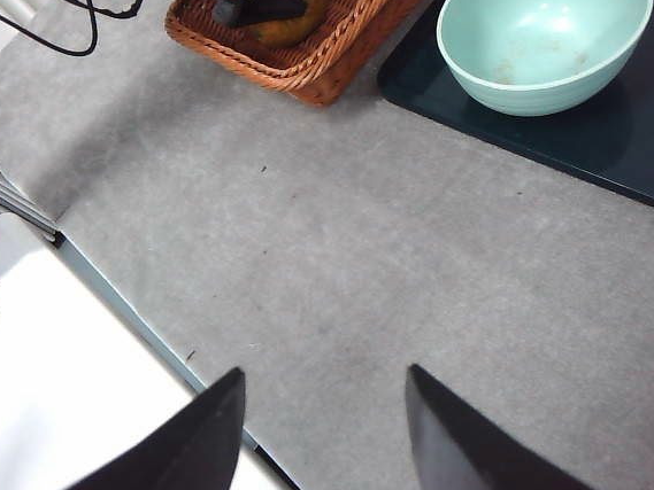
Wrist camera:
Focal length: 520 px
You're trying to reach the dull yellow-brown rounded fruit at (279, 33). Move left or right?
Left
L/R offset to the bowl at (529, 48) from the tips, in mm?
Right 146 mm
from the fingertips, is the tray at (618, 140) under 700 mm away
Yes
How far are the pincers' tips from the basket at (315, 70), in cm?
28.6 cm
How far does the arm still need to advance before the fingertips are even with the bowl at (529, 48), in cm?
29.3 cm
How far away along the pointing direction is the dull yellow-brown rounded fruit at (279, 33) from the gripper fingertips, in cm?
36.3 cm
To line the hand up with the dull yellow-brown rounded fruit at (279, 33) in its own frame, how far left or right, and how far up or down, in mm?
Left 36 mm, then up 91 mm
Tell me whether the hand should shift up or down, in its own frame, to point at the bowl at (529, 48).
Up
